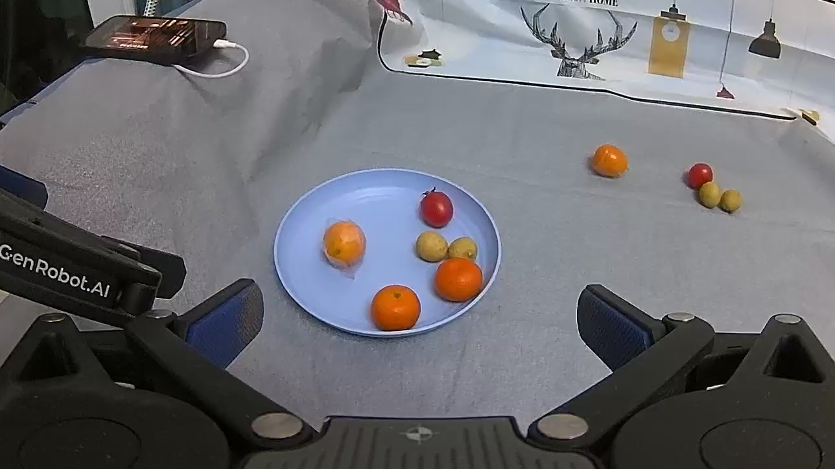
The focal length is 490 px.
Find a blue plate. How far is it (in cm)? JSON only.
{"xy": [380, 200], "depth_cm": 48.3}
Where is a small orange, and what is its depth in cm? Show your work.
Pixel: (394, 305)
Edges: (371, 308), (420, 308)
Size in the image = 420 - 371 = 49 px
True size ≈ 3.8 cm
Distance from the camera = focal length × true size / size in the image = 490 × 3.8 / 49 = 38.0 cm
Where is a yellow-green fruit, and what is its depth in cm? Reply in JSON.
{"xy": [430, 247], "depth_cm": 41.8}
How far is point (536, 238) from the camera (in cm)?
46.0
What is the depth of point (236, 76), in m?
0.463
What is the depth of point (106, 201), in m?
0.324
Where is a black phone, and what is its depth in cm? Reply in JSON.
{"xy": [124, 36], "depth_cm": 42.5}
